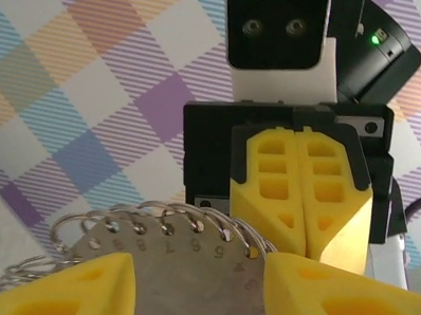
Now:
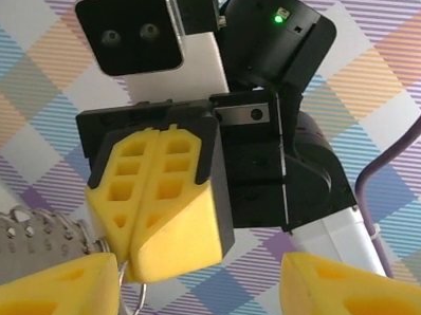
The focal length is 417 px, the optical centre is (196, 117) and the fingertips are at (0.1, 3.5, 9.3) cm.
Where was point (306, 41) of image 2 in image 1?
[391, 66]
